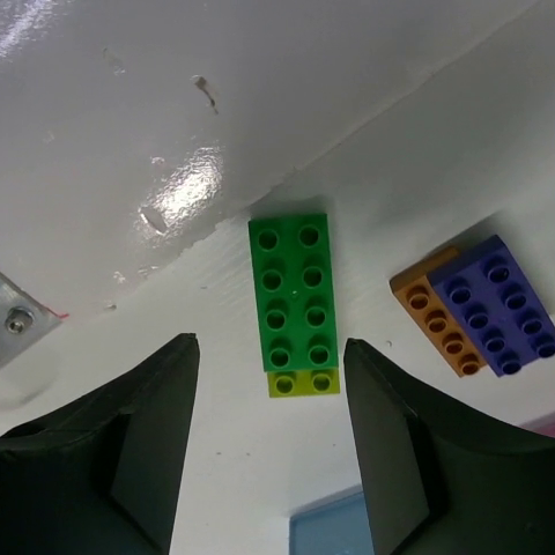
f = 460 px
Does the width of the green-lime brick seen at column 291, row 251 fall short of 6 cm?
=> Yes.
Toward the green-lime brick seen at column 291, row 251: must the orange brick seen at column 412, row 289 shift left or right in the frame?
=> Left.
Horizontally in the photo, is the path from the green-lime brick seen at column 291, row 251 to the purple brick seen at column 483, row 288 to the right or to the left?
=> Right.
Is the purple brick seen at column 483, row 288 small enough across to fit between gripper fingers set to 1.9 cm?
=> No.
